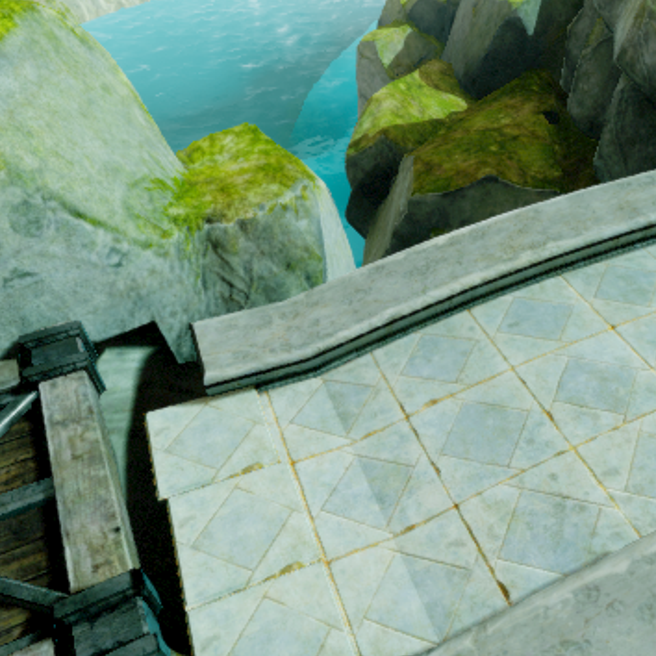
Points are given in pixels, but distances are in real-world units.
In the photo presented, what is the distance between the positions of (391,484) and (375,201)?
51.1ft

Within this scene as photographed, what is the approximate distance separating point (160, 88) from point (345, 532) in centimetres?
4110

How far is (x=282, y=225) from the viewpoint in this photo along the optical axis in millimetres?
5860

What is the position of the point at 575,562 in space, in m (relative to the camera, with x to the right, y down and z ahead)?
(1.48, 1.41, 3.23)

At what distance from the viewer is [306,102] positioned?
36.8 metres

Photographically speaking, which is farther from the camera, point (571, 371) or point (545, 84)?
point (545, 84)

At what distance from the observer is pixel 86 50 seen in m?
5.74

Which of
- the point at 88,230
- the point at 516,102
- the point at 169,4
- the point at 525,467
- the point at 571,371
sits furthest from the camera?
the point at 169,4

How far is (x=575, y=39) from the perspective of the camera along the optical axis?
13256mm

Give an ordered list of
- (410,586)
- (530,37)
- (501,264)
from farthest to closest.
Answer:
(530,37) > (501,264) > (410,586)

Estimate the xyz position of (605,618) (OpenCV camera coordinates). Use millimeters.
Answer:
(1405, 1476, 2680)

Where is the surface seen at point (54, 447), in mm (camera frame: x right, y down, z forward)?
(-1808, 847, 4353)

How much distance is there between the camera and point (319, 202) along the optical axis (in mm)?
6216

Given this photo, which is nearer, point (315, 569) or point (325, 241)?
point (315, 569)

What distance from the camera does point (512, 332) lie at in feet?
15.4

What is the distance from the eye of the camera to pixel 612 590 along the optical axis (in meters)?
2.76

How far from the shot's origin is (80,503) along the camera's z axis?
397 centimetres

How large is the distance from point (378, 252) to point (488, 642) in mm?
13622

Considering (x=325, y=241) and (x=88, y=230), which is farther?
(x=325, y=241)

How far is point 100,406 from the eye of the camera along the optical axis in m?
4.99

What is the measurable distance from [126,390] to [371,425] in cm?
206

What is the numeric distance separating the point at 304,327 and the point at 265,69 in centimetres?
4519

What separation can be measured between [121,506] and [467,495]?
229 centimetres
